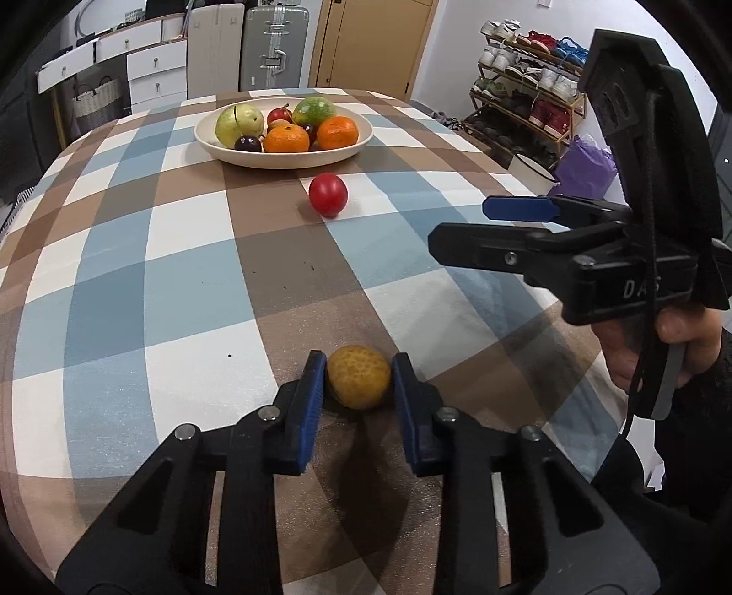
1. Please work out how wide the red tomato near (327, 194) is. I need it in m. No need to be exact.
Looks like 0.04 meters.
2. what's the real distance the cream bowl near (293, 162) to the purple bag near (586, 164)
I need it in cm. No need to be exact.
My estimate is 166 centimeters.
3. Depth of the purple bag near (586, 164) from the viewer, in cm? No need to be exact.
Approximately 108 centimeters.
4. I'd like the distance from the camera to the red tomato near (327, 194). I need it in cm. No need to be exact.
Estimated at 23 centimeters.
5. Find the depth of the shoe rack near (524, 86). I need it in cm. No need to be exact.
135 centimeters from the camera.
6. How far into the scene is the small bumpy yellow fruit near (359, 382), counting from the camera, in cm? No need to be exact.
The camera is 12 centimeters from the small bumpy yellow fruit near (359, 382).
